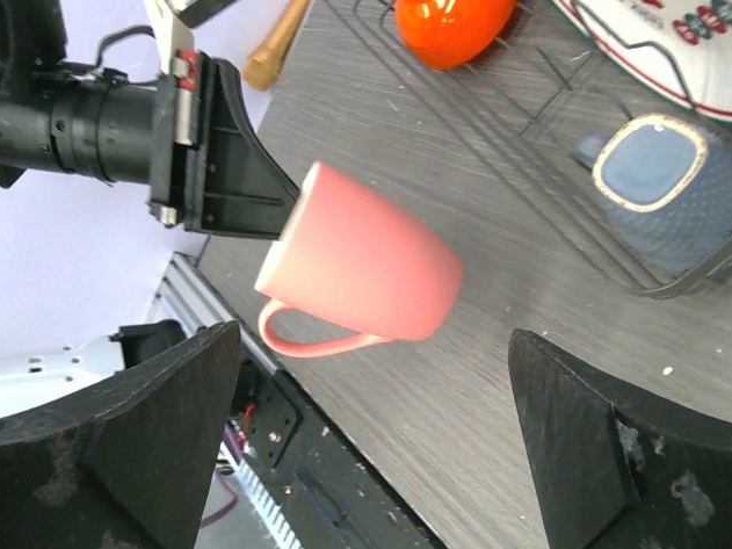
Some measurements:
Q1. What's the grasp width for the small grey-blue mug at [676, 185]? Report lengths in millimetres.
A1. 73 millimetres

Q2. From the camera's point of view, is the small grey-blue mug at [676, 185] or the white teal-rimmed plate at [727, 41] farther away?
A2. the white teal-rimmed plate

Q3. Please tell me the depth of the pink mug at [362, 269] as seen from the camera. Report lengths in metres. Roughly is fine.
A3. 0.27 metres

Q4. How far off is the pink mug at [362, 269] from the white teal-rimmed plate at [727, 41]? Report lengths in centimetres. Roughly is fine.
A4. 21 centimetres

